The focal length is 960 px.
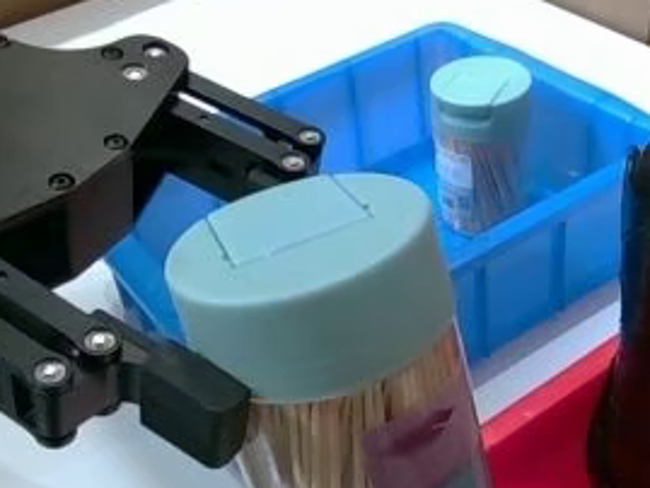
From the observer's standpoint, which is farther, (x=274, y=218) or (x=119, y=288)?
(x=119, y=288)

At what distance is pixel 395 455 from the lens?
0.542ft

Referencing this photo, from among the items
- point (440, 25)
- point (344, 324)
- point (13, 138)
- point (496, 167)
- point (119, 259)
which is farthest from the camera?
point (440, 25)

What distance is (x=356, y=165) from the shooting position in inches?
21.49

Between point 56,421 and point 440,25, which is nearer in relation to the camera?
point 56,421

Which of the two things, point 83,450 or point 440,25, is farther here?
point 440,25

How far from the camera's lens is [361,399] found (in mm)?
159

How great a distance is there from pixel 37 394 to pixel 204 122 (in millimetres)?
79

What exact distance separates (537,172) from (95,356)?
15.08 inches

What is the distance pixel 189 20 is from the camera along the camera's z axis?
2.458 feet

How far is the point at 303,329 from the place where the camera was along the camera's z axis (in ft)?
0.500

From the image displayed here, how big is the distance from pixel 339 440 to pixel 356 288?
1.13 inches

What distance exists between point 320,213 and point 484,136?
0.296 meters

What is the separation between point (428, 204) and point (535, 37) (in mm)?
534

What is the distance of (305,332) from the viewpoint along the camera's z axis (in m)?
0.152

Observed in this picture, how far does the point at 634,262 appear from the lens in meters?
0.268

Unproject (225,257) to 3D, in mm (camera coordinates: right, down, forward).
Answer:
(-17, 2, 165)

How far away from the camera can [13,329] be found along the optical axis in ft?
0.533

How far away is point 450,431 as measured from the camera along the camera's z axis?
0.171 m

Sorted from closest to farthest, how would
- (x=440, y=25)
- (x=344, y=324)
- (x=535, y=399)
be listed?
(x=344, y=324) < (x=535, y=399) < (x=440, y=25)

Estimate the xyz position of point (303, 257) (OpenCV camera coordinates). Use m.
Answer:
(-0.004, 0.002, 0.159)

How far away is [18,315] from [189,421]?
0.036 m

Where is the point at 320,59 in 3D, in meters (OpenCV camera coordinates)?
(-0.003, -0.131, 0.674)
